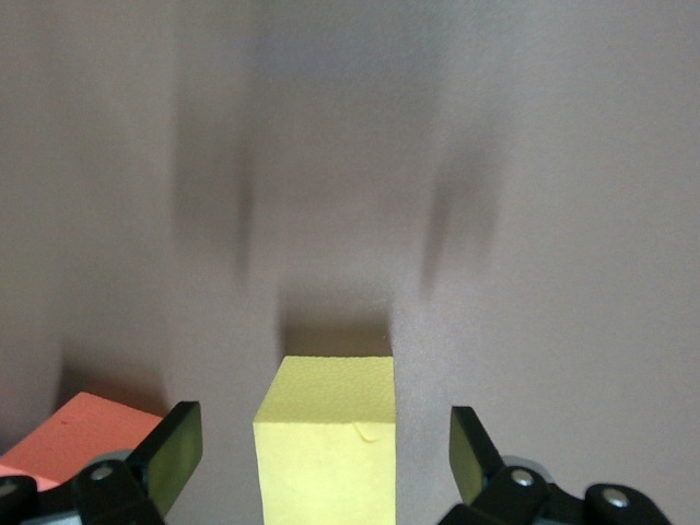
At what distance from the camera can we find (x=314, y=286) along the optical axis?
0.220 meters

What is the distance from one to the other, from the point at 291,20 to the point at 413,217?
105 mm

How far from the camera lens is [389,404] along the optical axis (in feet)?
0.610

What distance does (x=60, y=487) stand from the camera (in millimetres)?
107

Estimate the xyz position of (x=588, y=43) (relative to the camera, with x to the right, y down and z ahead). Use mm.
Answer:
(102, -97, 182)

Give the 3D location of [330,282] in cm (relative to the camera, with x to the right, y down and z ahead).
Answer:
(-1.2, 0.8, 21.9)

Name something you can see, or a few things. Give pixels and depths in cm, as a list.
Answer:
- yellow block [326, 438]: 17.4 cm

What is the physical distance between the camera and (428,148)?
0.651 ft

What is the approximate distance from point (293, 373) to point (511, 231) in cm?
12.9

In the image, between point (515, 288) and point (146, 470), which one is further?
point (515, 288)

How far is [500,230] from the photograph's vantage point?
0.205 m

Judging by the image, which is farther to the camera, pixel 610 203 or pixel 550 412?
pixel 550 412

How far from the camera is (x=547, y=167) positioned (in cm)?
19.6

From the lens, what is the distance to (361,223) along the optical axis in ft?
0.689

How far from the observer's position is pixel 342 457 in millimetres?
175

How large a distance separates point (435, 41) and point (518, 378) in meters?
0.172

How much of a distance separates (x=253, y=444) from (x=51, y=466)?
99mm

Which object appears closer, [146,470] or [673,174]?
[146,470]
